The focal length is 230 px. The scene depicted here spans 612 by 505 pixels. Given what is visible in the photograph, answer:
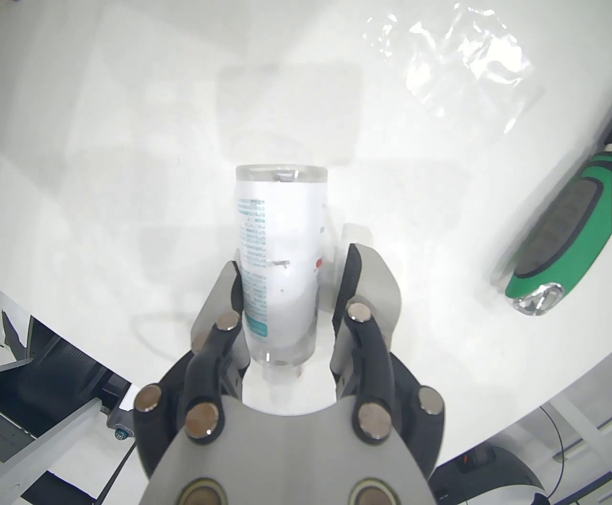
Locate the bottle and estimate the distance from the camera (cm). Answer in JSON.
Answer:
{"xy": [278, 216], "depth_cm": 8.3}

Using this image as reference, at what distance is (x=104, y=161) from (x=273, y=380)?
17.5 centimetres

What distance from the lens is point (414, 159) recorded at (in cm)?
10.8

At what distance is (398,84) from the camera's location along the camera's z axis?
97 millimetres

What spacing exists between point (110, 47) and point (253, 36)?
0.235ft

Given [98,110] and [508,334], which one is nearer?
[98,110]

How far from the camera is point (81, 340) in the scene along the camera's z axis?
172mm

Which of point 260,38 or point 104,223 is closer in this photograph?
point 260,38

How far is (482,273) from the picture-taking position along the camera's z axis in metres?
0.126

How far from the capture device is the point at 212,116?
10.9 centimetres

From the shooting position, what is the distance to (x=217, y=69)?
0.101 m

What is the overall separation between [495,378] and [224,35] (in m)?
0.258

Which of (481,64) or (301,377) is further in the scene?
(301,377)

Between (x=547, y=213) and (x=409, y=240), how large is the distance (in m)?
0.073

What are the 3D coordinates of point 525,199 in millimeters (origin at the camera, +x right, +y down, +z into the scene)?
(115, -29, 108)

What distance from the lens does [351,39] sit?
0.092 m

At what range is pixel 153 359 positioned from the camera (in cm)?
17.2

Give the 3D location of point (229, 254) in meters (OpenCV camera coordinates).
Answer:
(-0.041, 0.000, 0.136)
